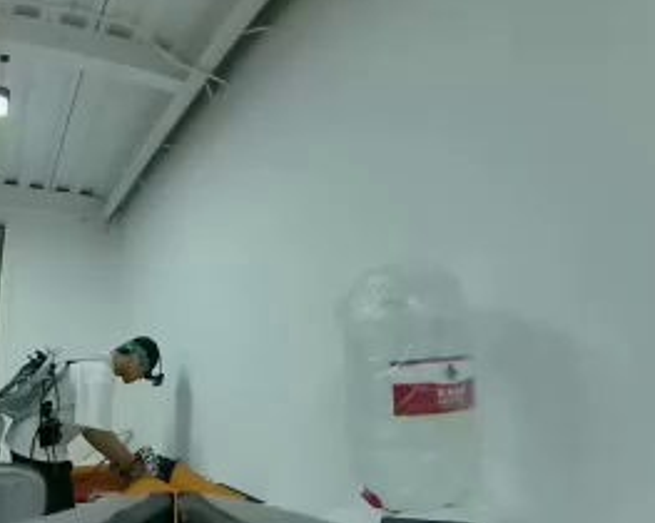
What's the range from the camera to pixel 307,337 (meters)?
About 1.26 m
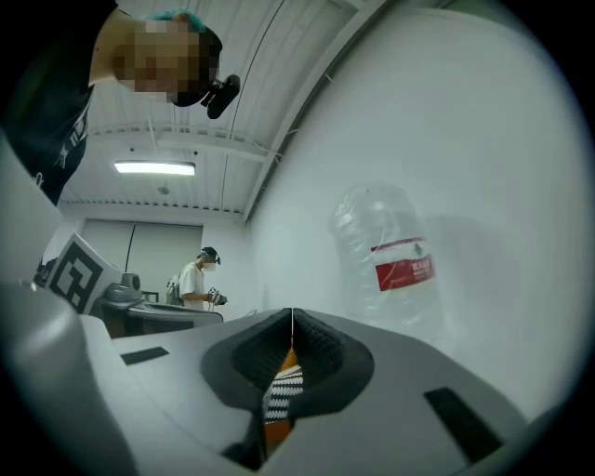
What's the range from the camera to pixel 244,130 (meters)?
About 1.39 m
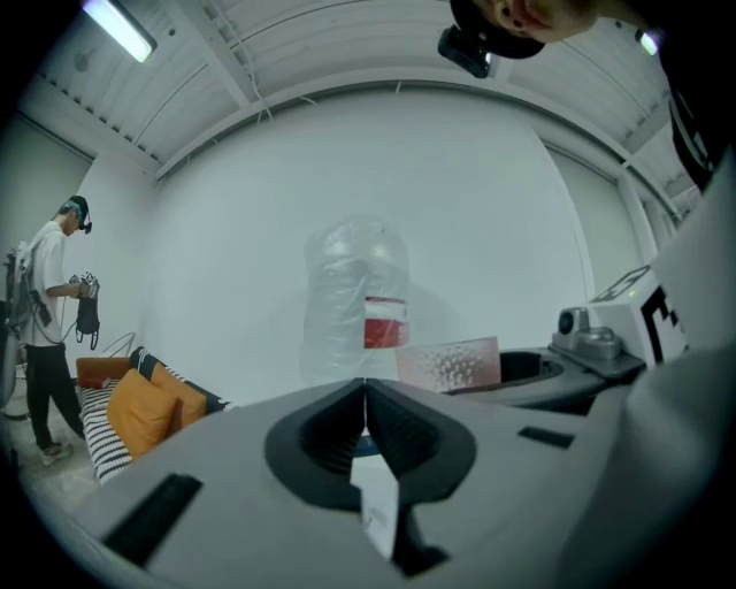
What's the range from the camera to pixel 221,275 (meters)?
About 0.73 m
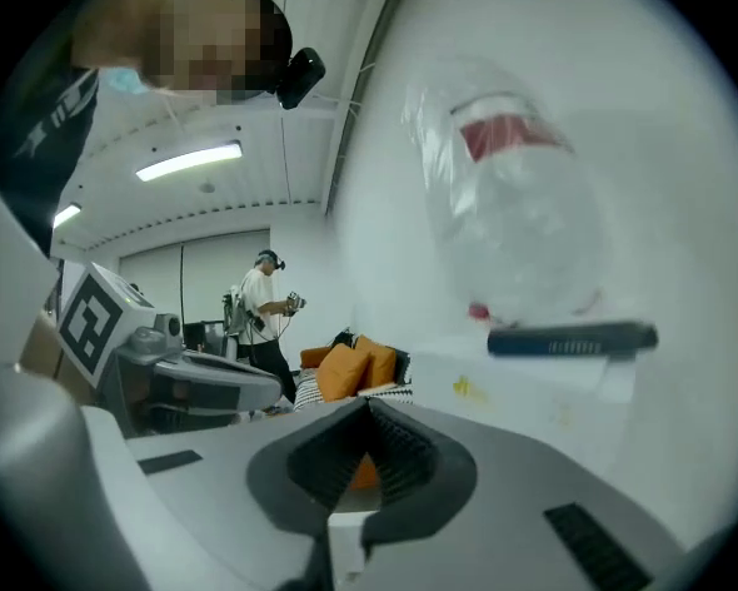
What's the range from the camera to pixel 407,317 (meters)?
About 1.11 m
